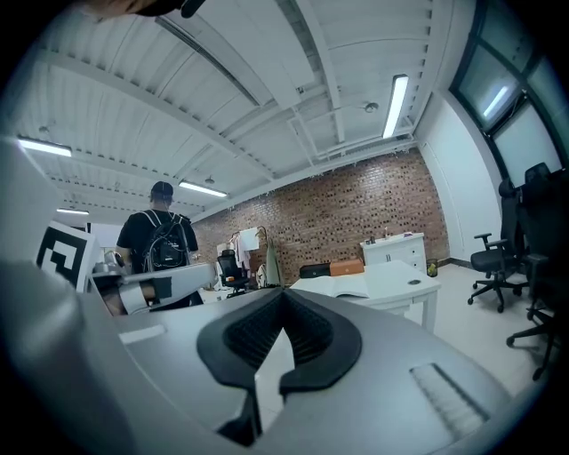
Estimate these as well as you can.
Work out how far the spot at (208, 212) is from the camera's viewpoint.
4.17 m
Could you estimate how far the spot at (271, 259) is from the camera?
2.56 m
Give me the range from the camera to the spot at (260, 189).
3.27 m
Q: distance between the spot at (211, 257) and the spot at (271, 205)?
2.72 m
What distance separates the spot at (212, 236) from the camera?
4.01 m
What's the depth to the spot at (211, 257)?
3.97 m
